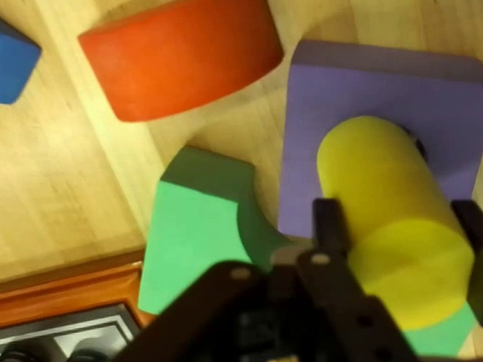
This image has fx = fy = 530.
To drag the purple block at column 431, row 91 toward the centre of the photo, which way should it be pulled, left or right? Left.
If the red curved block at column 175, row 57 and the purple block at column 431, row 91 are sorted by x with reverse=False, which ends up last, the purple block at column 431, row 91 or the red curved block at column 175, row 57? The purple block.
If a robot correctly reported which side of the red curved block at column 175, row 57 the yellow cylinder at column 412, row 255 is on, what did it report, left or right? Right.
